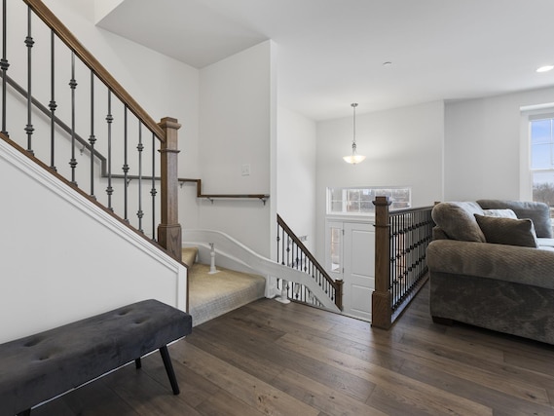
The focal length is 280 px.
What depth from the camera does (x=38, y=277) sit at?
140 centimetres

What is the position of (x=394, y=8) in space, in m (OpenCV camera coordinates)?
(0.96, -1.63, 2.31)

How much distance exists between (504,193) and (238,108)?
4.11m

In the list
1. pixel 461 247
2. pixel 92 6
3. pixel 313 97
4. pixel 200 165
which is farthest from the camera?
pixel 313 97

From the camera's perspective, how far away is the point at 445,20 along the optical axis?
2.46 metres

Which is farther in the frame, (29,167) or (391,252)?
(391,252)

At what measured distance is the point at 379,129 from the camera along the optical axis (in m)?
5.06

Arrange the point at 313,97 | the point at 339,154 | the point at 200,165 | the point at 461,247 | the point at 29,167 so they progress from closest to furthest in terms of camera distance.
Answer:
the point at 29,167 < the point at 461,247 < the point at 200,165 < the point at 313,97 < the point at 339,154

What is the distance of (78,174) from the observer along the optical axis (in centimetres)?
251

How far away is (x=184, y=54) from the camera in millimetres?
3087

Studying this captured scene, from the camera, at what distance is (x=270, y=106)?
2.78m

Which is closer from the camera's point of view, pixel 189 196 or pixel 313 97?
pixel 189 196

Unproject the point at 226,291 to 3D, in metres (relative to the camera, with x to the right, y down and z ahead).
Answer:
(-0.45, 0.74, 2.49)

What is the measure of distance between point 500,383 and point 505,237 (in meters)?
1.04

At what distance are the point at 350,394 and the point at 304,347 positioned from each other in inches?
19.3

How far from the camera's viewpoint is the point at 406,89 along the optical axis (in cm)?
402

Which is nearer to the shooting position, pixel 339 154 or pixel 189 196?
pixel 189 196

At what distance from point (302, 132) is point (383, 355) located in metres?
4.32

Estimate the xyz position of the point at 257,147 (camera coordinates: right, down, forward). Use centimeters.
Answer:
(-20, -62, 289)

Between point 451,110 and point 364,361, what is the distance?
4480 mm

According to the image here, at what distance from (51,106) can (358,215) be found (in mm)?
4699

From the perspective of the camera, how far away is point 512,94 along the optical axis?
420 centimetres

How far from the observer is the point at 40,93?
2.28 metres
